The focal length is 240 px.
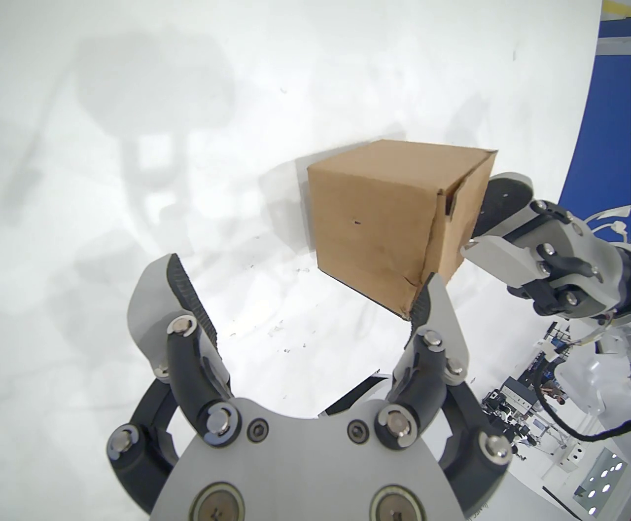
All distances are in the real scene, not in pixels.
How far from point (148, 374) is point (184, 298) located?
0.449 feet

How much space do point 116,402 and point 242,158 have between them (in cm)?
20.2

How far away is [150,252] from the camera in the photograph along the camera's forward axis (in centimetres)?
14.1

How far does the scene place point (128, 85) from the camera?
4.12 inches

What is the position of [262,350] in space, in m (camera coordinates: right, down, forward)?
(-0.043, 0.079, 0.223)

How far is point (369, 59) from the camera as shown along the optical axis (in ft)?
0.512

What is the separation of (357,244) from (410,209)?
45 mm

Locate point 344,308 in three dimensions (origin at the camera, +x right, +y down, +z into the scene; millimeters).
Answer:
(41, 45, 259)

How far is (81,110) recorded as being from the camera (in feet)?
0.327

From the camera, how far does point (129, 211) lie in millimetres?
127

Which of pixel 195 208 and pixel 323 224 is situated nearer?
pixel 195 208

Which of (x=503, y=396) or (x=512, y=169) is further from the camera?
(x=503, y=396)

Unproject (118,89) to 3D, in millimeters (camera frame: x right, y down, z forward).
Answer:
(-89, -84, 103)

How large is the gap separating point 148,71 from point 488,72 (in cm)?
29.5

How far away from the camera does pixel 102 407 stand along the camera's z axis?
166mm

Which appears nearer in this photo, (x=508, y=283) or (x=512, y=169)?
(x=508, y=283)

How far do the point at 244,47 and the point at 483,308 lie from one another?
349.2cm

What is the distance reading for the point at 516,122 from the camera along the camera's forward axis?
0.274m

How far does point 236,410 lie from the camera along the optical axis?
0.198ft

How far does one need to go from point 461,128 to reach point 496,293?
345.0 cm

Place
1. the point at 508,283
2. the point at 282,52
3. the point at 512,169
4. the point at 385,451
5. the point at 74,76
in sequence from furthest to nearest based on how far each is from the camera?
1. the point at 512,169
2. the point at 508,283
3. the point at 282,52
4. the point at 74,76
5. the point at 385,451

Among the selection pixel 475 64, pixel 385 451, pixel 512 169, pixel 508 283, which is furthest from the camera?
pixel 512 169

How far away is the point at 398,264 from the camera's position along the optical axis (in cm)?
14.0
